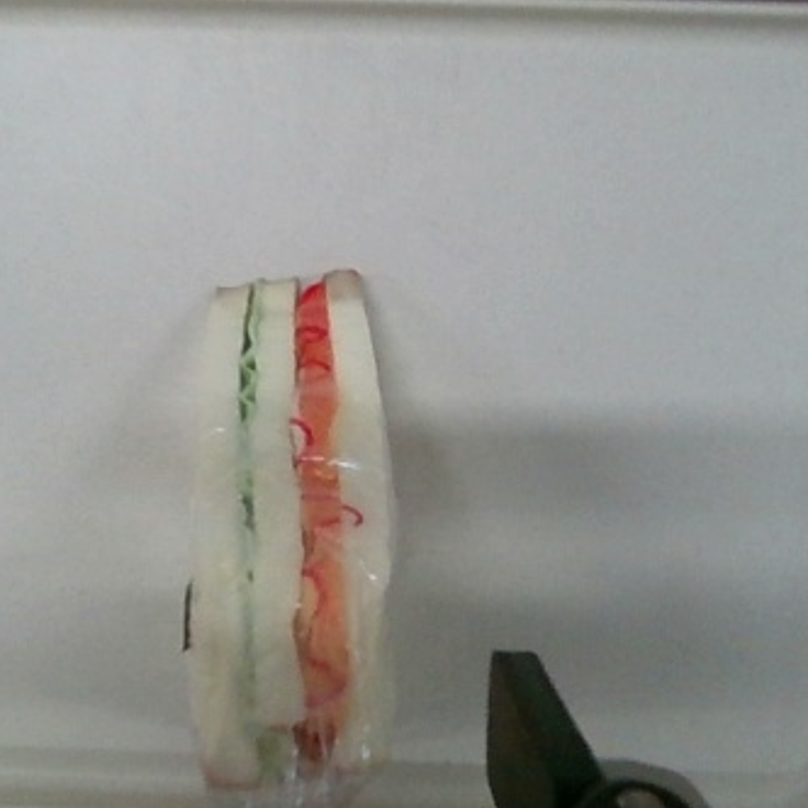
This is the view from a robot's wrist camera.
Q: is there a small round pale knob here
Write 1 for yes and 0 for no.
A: 0
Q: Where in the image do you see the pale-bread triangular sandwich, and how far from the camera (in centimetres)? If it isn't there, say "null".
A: (290,541), 24 centimeters
